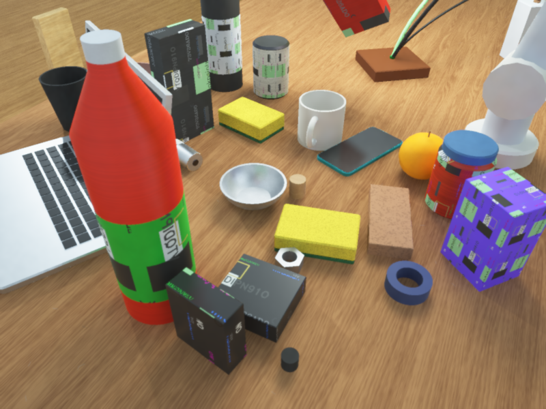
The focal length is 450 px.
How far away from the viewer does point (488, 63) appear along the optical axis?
1.083m

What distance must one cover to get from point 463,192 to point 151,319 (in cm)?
38.9

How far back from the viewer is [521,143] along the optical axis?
745 millimetres

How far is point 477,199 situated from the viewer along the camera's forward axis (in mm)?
513

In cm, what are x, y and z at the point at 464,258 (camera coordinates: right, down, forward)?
(23.8, 6.8, 55.9)

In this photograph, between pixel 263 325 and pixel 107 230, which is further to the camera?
pixel 263 325

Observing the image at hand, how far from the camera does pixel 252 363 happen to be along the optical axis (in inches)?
18.72

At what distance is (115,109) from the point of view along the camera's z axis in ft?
1.167

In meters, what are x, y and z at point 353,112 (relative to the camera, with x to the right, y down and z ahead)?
(0.161, -0.182, 0.894)

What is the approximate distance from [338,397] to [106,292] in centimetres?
29.7

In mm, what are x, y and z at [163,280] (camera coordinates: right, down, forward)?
(-114, 79, 469)

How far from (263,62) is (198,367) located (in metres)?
0.612

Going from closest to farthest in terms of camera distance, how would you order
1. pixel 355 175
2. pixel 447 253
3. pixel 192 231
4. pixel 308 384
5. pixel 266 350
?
pixel 308 384
pixel 266 350
pixel 447 253
pixel 192 231
pixel 355 175

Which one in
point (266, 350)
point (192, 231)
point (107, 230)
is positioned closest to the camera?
point (107, 230)

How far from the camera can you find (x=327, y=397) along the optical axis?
1.468ft

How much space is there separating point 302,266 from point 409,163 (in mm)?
252

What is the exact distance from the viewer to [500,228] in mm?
493

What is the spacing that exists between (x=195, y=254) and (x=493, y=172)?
384 mm

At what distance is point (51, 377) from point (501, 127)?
0.721 m

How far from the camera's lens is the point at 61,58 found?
88.24 inches

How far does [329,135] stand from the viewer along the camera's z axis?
30.32 inches

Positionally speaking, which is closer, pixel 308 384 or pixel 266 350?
pixel 308 384
